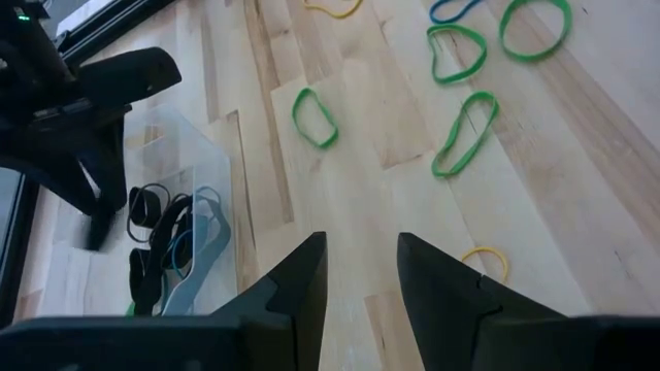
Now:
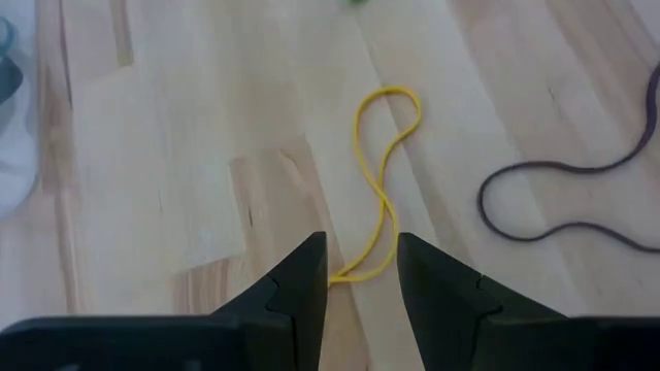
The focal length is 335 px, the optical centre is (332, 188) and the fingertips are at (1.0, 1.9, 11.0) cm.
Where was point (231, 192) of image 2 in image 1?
[367, 321]
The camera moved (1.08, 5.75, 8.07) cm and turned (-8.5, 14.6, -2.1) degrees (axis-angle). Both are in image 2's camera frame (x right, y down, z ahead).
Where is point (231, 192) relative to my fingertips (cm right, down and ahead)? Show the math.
Match in image 1: (367, 321)
Lens distortion: small
With the camera's turn undone = (367, 321) rotated by (8.5, -14.6, 2.1) degrees = (277, 266)
Parallax in y = 266 - 192 = 74 px
Pixels from centre = 266 - 188 = 78 px
Depth = (focal length × move down - pixels from centre × move ahead) / parallax = (335 × 5.75 - 78 × 8.07) / 74 = (1926.25 - 629.46) / 74 = 1296.79 / 74 = 17.5 cm
Right of the camera = (x - centre x) × depth / focal length = (231 - 332) × 17.5 / 335 = -5.3 cm
Down from the camera = (y - centre y) × depth / focal length = (192 - 188) × 17.5 / 335 = 0.2 cm
From the fingertips = (right, down, depth) - fingertips = (-5.3, 0.2, 17.5) - (1.0, 1.9, 11.0) = (-6.3, -1.7, 6.5) cm
Is that point where the fingertips would close? no
